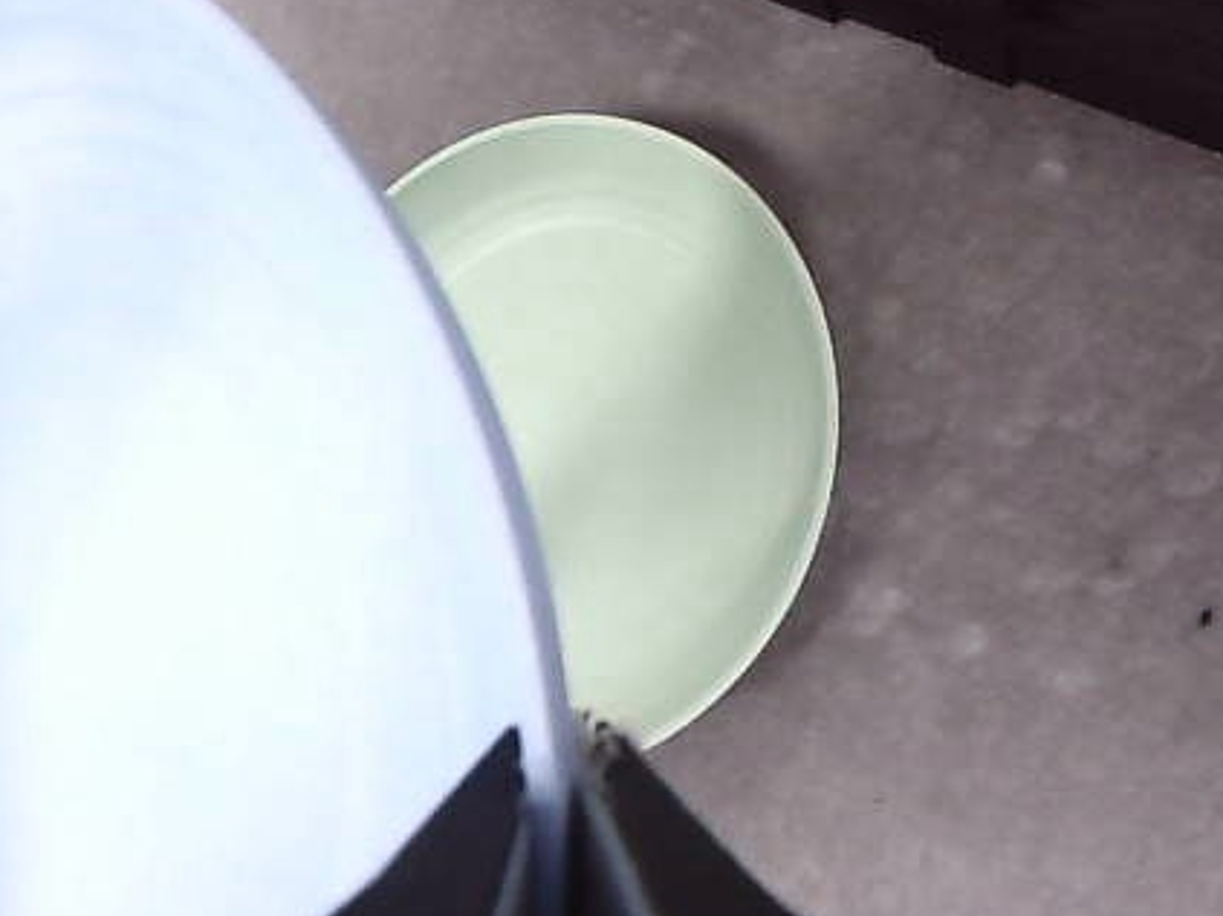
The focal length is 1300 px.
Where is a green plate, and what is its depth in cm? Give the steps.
Pixel: (637, 304)
Opposite edges: (558, 118), (752, 656)
Size in the image = √((752 − 558)² + (656 − 118)²) = 572 px
Physical size ≈ 17.4 cm
Distance = focal length × physical size ÷ size in the image = 1300 × 17.4 ÷ 572 = 39.5 cm
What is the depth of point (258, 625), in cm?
17.6
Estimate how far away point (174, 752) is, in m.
0.186
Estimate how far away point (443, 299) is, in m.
0.111
